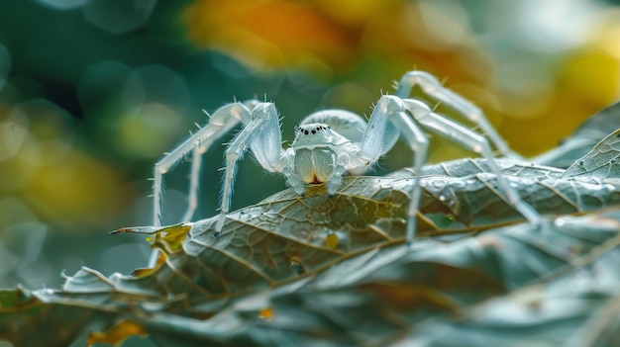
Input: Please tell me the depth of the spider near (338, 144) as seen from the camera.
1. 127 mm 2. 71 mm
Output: 2.
